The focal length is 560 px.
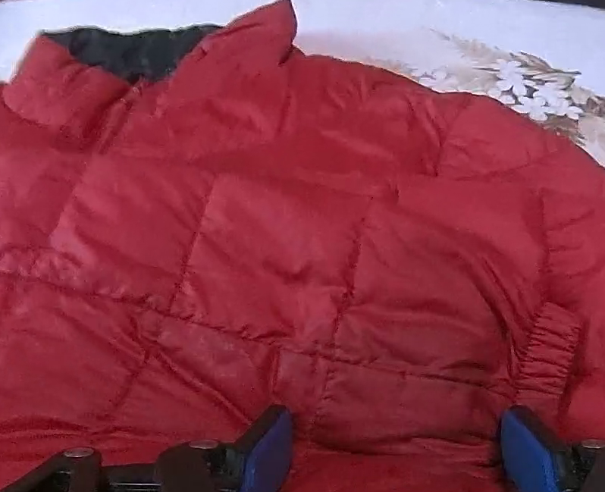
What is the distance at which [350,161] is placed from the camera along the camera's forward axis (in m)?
0.230

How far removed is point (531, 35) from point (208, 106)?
0.225 metres

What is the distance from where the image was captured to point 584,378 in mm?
149

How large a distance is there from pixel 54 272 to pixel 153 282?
4.2cm

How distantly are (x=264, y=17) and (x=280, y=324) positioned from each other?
0.649 ft

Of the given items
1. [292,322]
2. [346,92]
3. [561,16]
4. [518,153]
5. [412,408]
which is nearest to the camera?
[412,408]

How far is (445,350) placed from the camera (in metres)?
0.153

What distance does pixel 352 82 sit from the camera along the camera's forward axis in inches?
10.48

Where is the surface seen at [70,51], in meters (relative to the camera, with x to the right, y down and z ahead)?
(-0.147, -0.120, 0.318)

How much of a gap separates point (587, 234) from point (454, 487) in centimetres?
10.3

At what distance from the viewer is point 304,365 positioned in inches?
6.33

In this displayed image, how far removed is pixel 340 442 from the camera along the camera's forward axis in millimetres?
149

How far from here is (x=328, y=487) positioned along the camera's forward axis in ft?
0.452

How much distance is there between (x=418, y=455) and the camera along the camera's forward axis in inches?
5.67

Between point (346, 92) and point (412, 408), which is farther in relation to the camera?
point (346, 92)

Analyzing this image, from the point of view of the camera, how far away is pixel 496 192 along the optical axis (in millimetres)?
191

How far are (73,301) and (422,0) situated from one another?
1.066 ft

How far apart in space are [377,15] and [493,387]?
294 millimetres

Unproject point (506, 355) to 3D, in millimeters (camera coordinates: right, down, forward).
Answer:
(58, 31, 154)

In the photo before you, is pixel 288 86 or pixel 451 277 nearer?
pixel 451 277

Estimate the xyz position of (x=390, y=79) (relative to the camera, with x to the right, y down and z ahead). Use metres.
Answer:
(0.041, -0.082, 0.268)

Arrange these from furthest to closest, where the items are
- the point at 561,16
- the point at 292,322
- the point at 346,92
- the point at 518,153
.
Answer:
the point at 561,16, the point at 346,92, the point at 518,153, the point at 292,322

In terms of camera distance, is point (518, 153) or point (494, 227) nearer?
point (494, 227)
